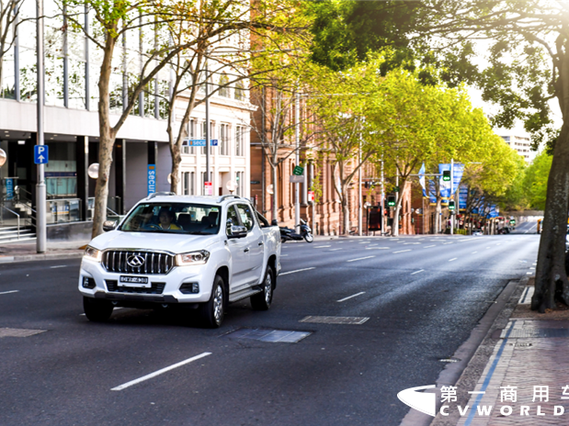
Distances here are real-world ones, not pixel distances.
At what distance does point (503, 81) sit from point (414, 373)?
11311 mm

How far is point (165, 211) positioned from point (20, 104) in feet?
75.0

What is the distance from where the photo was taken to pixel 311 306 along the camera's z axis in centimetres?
1452

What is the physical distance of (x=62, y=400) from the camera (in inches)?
280

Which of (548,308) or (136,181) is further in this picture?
(136,181)

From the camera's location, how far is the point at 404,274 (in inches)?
877

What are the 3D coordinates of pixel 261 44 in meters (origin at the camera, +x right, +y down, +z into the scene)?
(-0.95, -6.96, 32.89)

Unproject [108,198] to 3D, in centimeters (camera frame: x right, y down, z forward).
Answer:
(-933, -76, 4245)

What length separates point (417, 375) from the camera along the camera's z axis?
8.76m

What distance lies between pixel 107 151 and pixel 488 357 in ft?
67.8

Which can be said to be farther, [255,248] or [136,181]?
[136,181]

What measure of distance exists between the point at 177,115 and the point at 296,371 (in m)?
39.5

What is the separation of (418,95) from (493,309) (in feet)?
165

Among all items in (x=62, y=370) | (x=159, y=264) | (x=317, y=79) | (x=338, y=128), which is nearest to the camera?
(x=62, y=370)

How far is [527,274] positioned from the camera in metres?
23.3

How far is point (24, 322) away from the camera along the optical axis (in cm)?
1155

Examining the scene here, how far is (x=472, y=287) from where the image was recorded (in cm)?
1908

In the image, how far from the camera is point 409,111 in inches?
2498

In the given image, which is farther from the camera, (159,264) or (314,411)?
(159,264)

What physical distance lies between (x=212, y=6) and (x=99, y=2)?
461 cm

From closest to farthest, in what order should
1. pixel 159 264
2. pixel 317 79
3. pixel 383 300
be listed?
1. pixel 159 264
2. pixel 383 300
3. pixel 317 79

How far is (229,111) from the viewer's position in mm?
53982

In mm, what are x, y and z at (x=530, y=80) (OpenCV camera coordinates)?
(5882, -3172, 18952)
